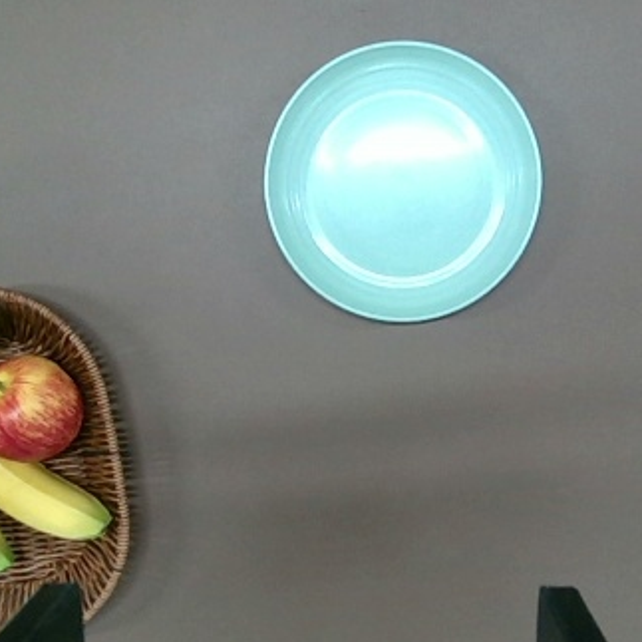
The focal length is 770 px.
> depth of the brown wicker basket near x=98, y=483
584 millimetres.
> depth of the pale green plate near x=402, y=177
567 millimetres.
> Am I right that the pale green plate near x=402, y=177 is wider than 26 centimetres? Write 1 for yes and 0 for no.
0
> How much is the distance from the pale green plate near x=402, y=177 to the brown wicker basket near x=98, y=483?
325 millimetres.
